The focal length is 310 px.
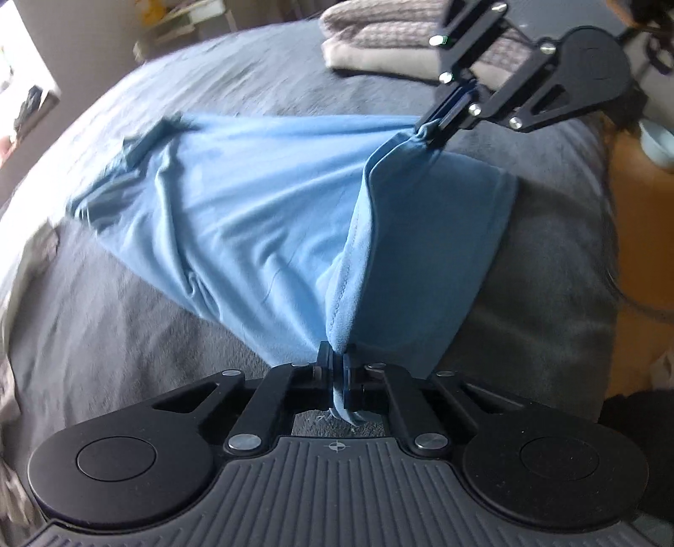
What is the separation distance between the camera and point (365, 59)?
14.82 inches

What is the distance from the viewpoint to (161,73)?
0.77 meters

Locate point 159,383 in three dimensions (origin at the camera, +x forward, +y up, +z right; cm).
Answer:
(22.4, -8.6, -14.8)

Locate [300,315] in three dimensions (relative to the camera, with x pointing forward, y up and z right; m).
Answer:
(0.221, -0.024, -0.027)

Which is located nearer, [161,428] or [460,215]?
[161,428]

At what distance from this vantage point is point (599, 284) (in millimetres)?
193

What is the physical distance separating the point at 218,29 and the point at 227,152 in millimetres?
1616

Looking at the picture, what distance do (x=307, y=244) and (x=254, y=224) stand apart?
0.197 feet

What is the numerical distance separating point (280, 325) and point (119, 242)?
26.7cm

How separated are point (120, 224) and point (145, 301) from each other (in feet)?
0.52

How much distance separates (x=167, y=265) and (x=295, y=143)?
0.19 meters

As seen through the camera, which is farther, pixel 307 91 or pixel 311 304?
pixel 307 91

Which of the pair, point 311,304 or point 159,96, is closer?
point 311,304

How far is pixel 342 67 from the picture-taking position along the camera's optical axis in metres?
0.41

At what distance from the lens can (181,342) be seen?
23.9 centimetres

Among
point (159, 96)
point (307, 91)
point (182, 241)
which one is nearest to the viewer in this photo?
point (182, 241)

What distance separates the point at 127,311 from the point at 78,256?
0.640 feet

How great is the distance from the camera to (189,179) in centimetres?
35.0

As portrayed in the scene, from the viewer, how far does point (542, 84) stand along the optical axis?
135 mm

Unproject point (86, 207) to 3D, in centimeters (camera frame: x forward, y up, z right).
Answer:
(36.2, 11.1, -38.4)

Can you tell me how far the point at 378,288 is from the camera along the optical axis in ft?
0.71

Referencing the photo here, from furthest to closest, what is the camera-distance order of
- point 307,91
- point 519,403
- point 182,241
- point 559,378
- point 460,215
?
point 307,91, point 182,241, point 460,215, point 559,378, point 519,403

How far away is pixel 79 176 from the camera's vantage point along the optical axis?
1.631ft
